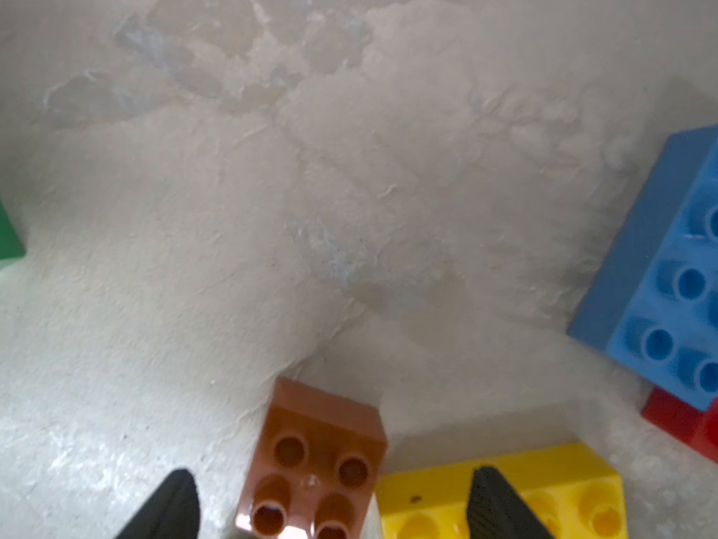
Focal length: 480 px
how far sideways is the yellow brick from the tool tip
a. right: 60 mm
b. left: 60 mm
a.
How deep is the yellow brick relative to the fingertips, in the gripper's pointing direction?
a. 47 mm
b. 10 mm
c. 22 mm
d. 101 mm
c.
